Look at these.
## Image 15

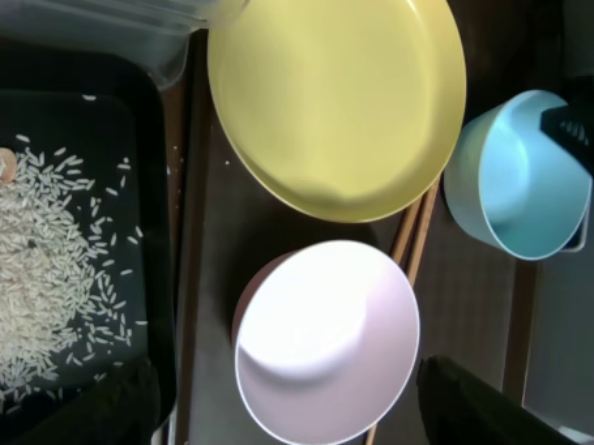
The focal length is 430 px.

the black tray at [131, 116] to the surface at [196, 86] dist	4.1 cm
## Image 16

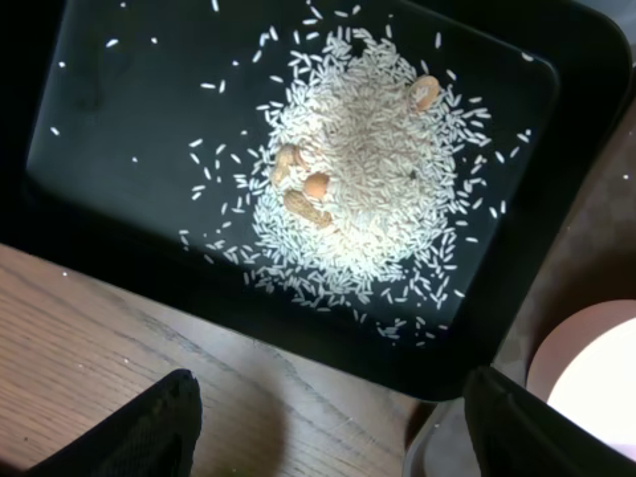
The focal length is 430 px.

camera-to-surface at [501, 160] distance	22.0 cm
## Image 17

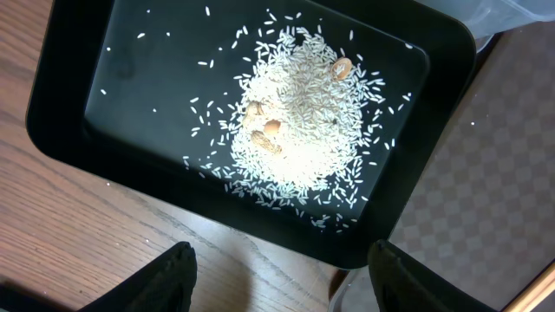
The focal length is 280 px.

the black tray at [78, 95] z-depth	22.0 cm
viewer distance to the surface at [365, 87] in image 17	22.1 cm
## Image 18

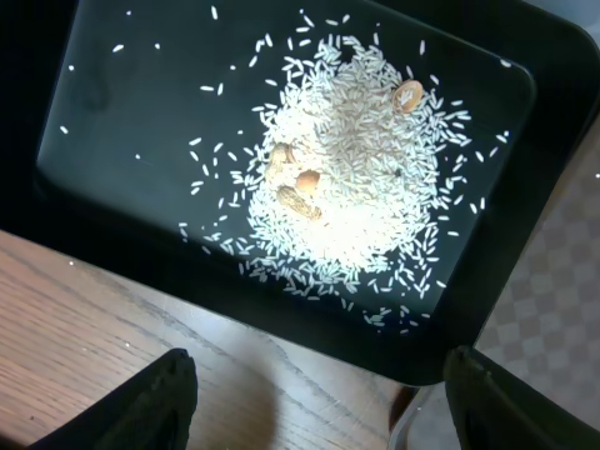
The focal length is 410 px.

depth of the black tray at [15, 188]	23.0 cm
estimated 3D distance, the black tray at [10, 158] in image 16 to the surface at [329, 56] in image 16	17.1 cm
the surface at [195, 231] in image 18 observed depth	23.8 cm
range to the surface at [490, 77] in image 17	21.9 cm
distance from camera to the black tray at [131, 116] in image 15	22.9 cm
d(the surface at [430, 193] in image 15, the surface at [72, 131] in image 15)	23.9 cm
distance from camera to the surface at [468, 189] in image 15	29.4 cm
